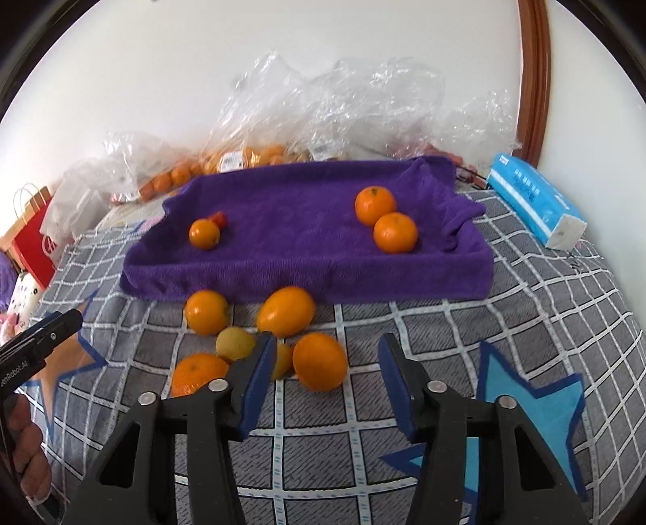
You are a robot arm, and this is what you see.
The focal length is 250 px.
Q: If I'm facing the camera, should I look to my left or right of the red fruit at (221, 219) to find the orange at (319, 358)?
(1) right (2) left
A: (2)
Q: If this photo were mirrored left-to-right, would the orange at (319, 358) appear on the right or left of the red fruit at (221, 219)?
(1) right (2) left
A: (2)
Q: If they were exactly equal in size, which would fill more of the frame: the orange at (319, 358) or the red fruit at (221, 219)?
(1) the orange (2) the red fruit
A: (1)
